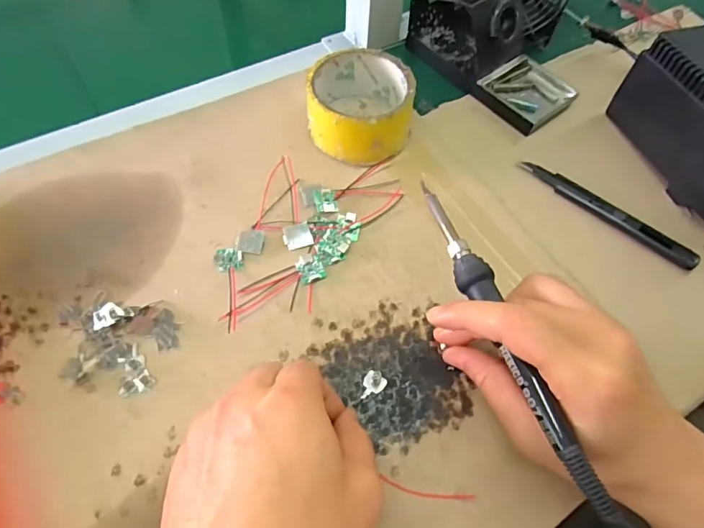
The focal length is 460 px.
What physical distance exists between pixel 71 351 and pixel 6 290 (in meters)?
0.069

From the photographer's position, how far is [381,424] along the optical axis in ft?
0.927

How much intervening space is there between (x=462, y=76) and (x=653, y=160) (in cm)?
18.4

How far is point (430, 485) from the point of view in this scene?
264mm

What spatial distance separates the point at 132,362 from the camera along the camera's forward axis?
0.294m

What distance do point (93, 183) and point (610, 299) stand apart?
39.8cm

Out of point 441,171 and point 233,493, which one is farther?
point 441,171

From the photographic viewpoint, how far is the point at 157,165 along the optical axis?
1.226ft

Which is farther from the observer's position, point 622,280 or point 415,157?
point 415,157

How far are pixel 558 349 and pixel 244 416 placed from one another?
0.151 metres

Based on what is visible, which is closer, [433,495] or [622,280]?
[433,495]

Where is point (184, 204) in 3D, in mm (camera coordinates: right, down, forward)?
(-129, -46, 359)

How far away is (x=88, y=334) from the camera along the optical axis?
30.1cm

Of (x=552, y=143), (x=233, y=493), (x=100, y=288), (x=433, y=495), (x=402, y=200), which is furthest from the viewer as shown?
(x=552, y=143)

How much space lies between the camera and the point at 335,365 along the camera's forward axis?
0.299 meters

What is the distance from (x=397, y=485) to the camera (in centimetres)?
26.4

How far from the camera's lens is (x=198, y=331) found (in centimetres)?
30.7

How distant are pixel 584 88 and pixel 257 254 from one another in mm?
367

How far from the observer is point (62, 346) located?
0.297 metres

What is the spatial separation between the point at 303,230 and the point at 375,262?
0.194 ft

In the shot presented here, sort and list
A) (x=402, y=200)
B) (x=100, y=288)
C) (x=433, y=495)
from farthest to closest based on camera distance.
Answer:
1. (x=402, y=200)
2. (x=100, y=288)
3. (x=433, y=495)

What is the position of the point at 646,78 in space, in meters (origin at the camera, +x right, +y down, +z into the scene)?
(0.247, -0.156, 0.383)

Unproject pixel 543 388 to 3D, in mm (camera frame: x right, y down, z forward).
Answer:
(97, 63, 233)
